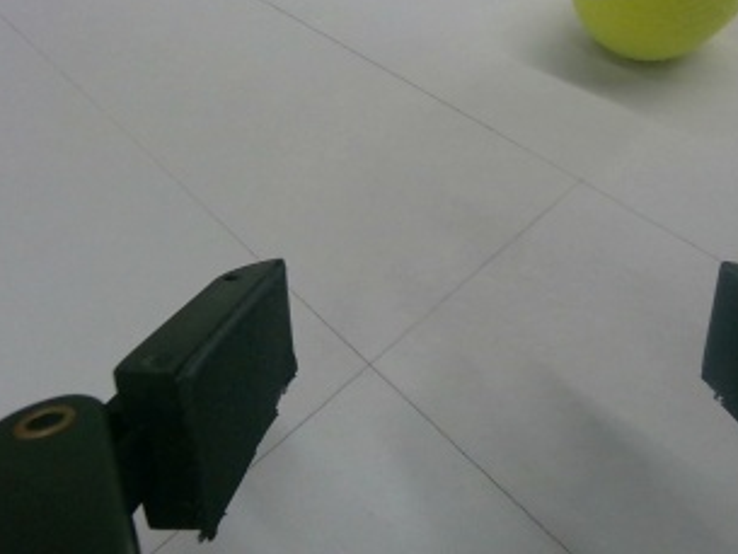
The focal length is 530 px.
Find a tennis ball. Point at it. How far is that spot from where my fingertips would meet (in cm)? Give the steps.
Where the fingertips would meet: at (490, 293), depth ≈ 11.2 cm
Tennis ball: at (652, 15), depth ≈ 18.2 cm
Ahead = object depth − fingertip depth = 18.2 − 11.2 = 7.0 cm
Right of the fingertips ≈ 6.2 cm
Down from the fingertips ≈ -9.3 cm
Straight-line distance = √(ahead² + right² + down²) = √(7.0² + 6.2² + (-9.3)²) = 13.2 cm
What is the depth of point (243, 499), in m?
0.114
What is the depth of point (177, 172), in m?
0.177
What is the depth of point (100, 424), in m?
0.061
